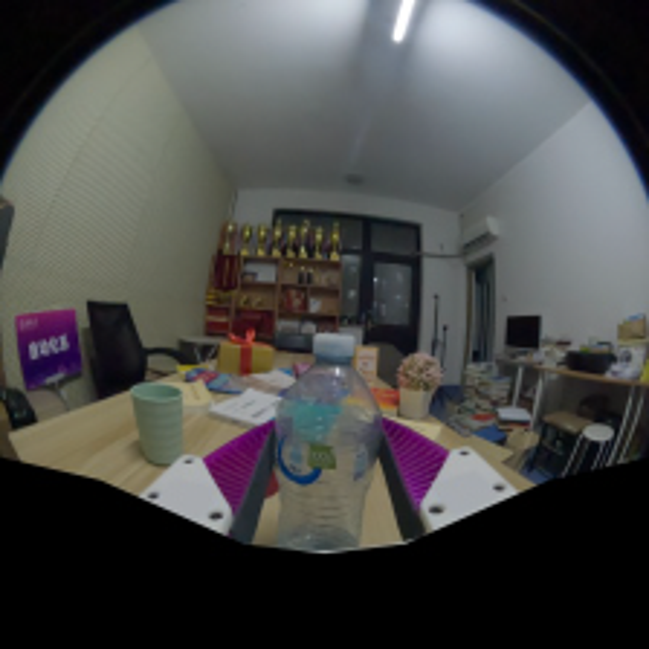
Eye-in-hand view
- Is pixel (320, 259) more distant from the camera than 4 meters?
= no
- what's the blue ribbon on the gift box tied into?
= the ribbon is red, tied in a bow
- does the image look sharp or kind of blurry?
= kind of blurry and low-res
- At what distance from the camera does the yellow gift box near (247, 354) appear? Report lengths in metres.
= 0.9
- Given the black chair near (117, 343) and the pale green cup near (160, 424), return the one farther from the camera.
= black chair
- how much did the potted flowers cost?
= can't tell the price of the flowers from a photo.
